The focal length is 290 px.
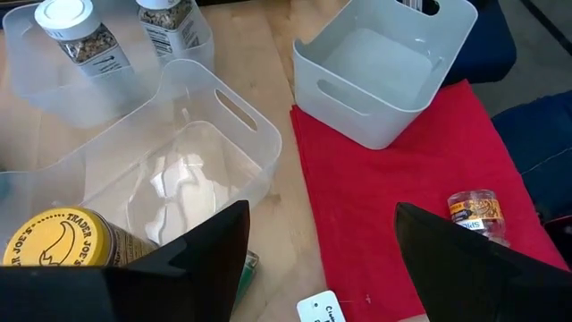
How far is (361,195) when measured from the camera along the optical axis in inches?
11.48

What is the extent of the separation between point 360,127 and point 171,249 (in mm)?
253

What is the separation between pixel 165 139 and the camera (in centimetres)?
31.4

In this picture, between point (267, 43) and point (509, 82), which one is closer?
point (267, 43)

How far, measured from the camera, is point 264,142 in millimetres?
265

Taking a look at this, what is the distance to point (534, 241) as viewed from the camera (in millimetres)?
266

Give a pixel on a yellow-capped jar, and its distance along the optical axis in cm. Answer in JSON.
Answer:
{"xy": [54, 252], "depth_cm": 15.3}

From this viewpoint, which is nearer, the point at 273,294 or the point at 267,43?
the point at 273,294

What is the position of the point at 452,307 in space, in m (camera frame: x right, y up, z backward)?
(0.042, -0.036, -0.073)

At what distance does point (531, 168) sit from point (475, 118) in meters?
0.237

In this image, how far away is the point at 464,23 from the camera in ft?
1.040

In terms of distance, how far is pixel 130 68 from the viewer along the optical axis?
0.280 m

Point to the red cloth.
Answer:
(388, 223)

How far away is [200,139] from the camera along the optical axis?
0.317 meters

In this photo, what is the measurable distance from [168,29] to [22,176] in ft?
0.680

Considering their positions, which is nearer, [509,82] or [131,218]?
[131,218]

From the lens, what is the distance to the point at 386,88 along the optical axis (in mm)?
359

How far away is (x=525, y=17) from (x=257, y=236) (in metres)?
2.123

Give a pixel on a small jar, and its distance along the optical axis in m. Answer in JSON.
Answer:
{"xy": [473, 215], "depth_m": 0.257}

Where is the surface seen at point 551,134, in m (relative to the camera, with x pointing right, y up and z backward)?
(0.452, 0.050, -0.491)
